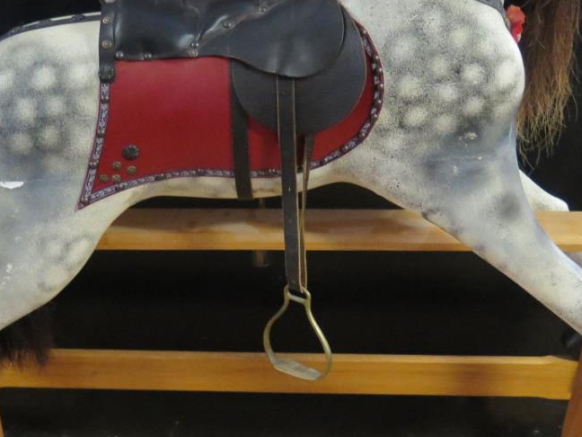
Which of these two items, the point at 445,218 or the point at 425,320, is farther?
the point at 425,320

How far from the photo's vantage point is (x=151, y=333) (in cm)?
219

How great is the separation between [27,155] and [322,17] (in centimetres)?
47

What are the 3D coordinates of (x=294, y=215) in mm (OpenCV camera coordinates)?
(4, -5, 1445)

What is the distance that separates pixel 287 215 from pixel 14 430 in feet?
3.94

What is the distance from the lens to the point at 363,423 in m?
2.30

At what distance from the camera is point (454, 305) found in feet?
7.13

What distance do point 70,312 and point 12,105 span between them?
2.94 ft

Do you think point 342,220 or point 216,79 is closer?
point 216,79

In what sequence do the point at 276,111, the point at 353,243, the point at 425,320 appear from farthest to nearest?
the point at 425,320
the point at 353,243
the point at 276,111

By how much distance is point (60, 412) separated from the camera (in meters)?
2.29

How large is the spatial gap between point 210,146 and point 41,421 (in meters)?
1.17

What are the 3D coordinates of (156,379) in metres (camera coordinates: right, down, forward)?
(-0.27, 0.32, 1.90)

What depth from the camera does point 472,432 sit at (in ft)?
7.58

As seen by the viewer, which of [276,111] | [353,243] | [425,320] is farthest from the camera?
[425,320]

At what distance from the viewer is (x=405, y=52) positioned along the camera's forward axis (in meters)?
1.36

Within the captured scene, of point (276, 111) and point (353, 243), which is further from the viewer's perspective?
point (353, 243)

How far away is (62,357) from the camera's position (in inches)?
73.8

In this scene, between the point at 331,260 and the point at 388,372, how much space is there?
1.07 feet

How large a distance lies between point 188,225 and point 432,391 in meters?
0.64

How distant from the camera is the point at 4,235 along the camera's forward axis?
1.43m

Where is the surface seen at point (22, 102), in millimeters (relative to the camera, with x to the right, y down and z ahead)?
(-383, -165, 1359)

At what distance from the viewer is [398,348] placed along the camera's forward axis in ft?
7.25
